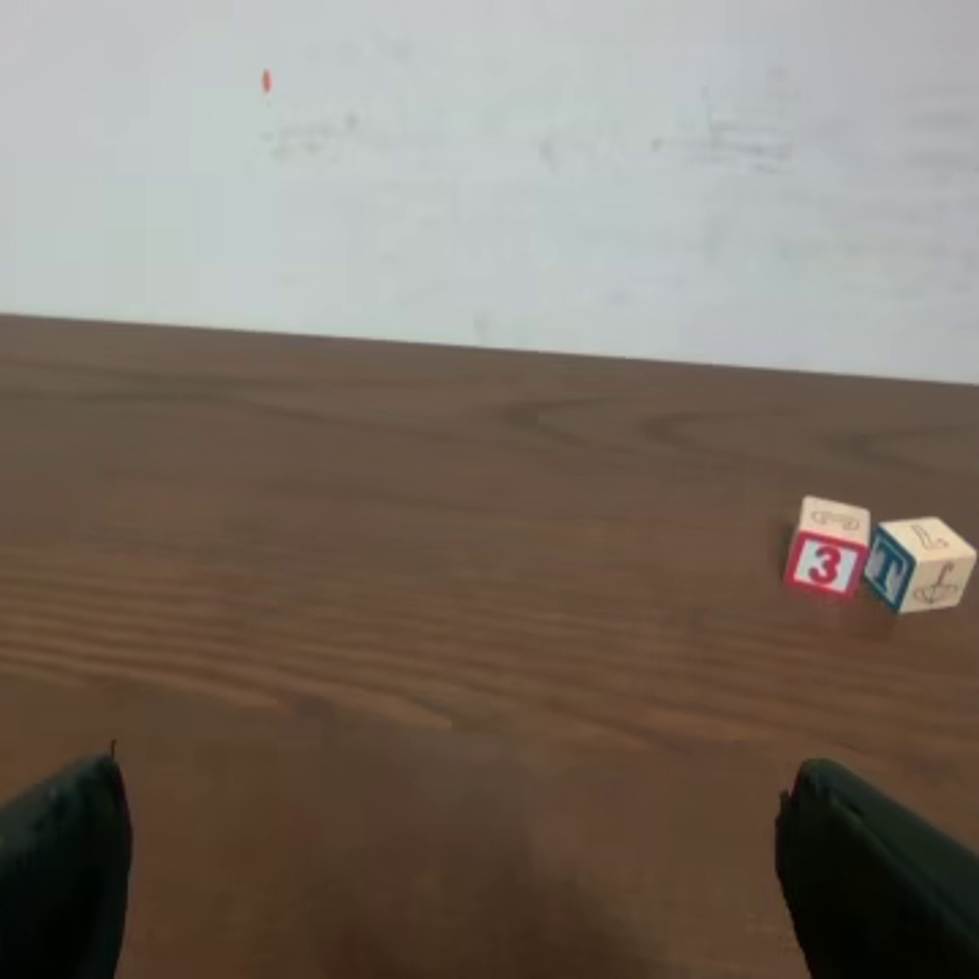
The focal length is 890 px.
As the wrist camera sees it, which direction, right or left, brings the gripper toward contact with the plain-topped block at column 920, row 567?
right
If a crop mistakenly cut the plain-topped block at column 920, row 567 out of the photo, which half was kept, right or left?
left
